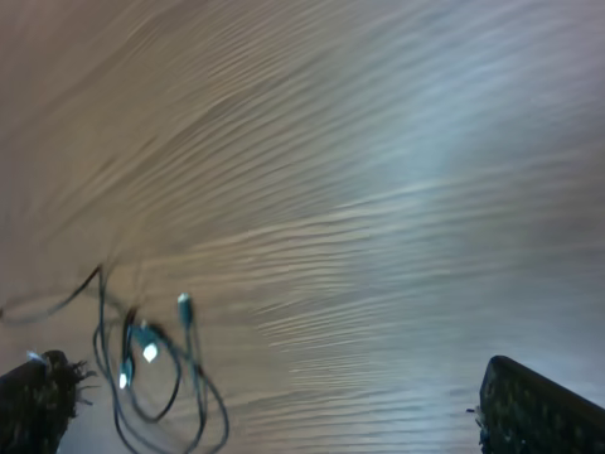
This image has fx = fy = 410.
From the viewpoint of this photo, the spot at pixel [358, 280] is 14 in away.
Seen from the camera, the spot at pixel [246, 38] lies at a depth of 14 in.
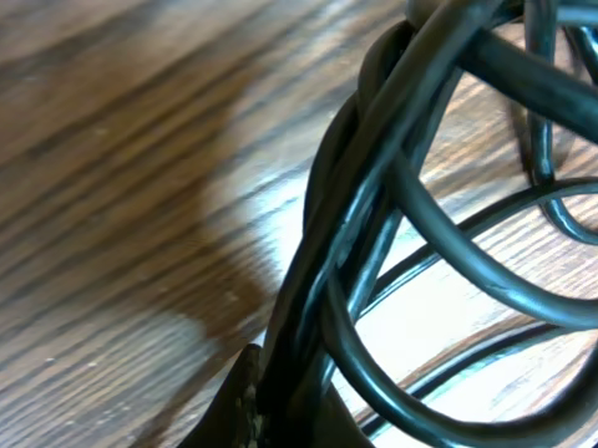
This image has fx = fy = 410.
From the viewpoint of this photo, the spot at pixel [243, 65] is 3 in away.
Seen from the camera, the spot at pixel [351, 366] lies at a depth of 3 in.
